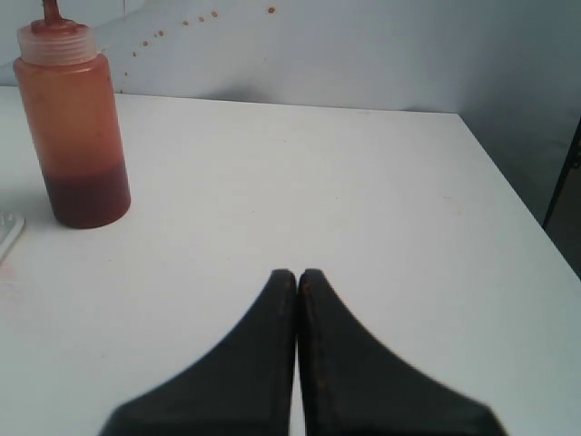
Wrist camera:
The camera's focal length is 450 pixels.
What distance separates the surface at x=434, y=245 from the camera? 16.9 inches
Does this frame include the bottle? (Y/N) Y
depth of the surface at x=352, y=137 24.5 inches
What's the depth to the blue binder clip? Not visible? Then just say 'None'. None
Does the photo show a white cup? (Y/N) N
